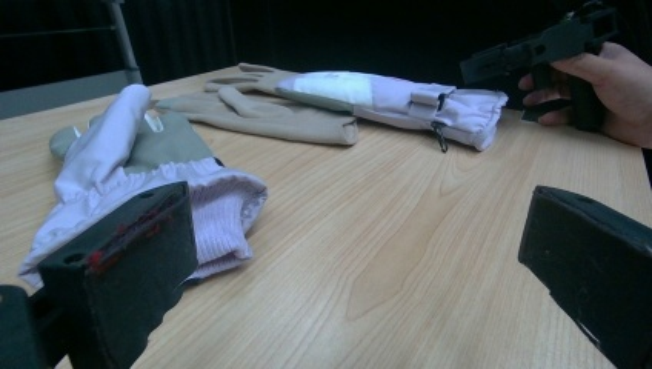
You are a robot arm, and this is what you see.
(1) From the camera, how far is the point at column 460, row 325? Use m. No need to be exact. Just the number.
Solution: 0.15
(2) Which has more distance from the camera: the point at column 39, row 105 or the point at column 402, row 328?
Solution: point at column 39, row 105
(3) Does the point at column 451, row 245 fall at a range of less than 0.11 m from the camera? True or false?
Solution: False
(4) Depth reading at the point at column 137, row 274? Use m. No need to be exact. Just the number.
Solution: 0.07
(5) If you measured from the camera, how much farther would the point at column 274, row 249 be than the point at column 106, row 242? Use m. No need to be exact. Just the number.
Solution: 0.13
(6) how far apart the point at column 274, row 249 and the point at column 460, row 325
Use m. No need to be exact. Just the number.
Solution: 0.10
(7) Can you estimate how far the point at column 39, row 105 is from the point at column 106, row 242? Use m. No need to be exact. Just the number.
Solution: 1.06
